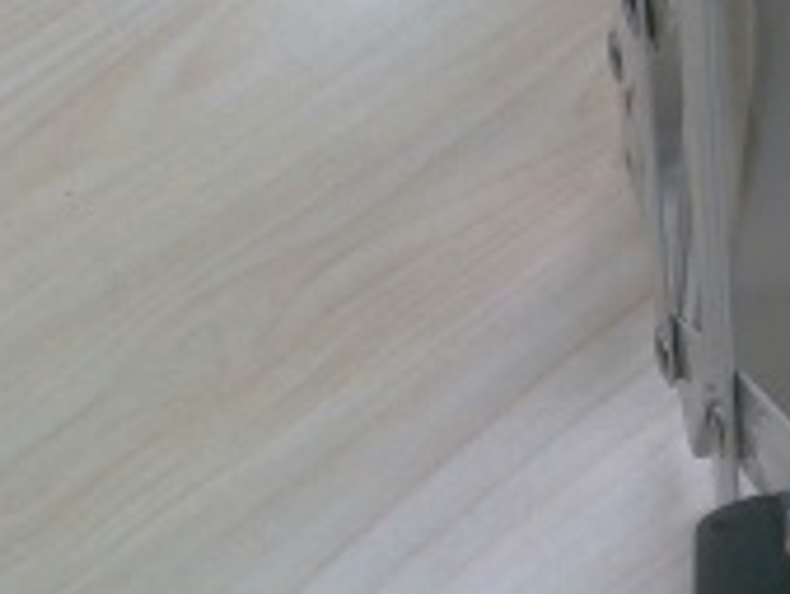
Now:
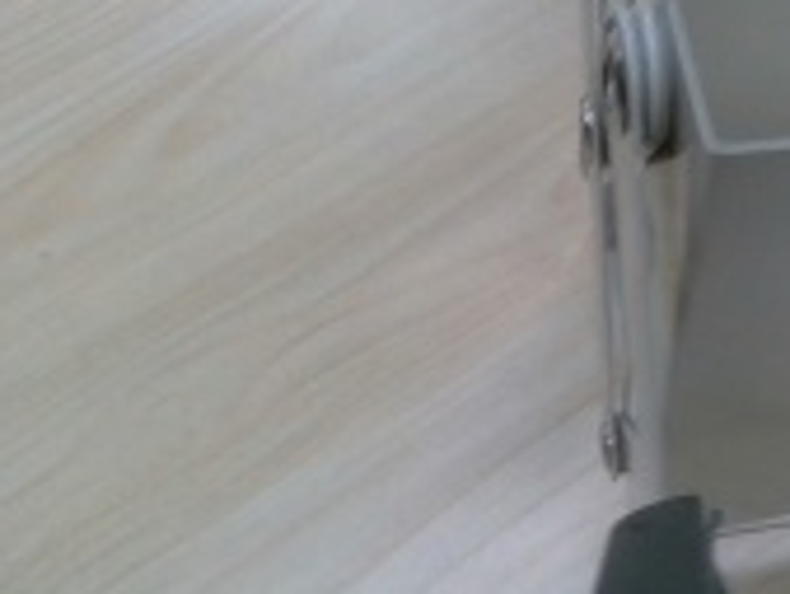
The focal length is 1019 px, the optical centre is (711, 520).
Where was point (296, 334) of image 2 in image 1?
[327, 258]
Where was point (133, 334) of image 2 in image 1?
[162, 266]
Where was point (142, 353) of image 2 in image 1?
[172, 284]
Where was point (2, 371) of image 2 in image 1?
[33, 310]
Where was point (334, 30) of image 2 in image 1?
out of view
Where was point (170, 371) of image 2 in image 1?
[202, 301]
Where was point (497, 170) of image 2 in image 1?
[520, 84]
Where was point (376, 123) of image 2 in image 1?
[394, 43]
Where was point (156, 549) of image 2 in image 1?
[198, 479]
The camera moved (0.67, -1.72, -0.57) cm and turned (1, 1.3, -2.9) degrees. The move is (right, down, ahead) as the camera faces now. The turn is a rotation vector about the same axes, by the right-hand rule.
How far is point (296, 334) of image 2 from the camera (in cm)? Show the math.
In image 1: (327, 258)
Lens distortion: small
Corrected for the turn = (327, 258) rotated by (-1, -1.3, 2.9) degrees = (316, 255)
Parallax in y = 255 - 334 = -79 px
Pixels from centre = 255 - 520 = -265 px
Depth = (focal length * move down - pixels from centre * move ahead) / parallax = (1019 * (-1.72) - (-265) * (-0.57)) / (-79) = (-1752.68 - 151.05) / (-79) = -1903.73 / (-79) = 24.1 cm
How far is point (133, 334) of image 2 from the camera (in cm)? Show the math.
In image 1: (162, 266)
Lens distortion: small
Corrected for the turn = (162, 266) rotated by (-1, -1.3, 2.9) degrees = (148, 254)
Parallax in y = 254 - 334 = -80 px
Pixels from centre = 254 - 520 = -266 px
Depth = (focal length * move down - pixels from centre * move ahead) / parallax = (1019 * (-1.72) - (-266) * (-0.57)) / (-80) = (-1752.68 - 151.62) / (-80) = -1904.3 / (-80) = 23.8 cm
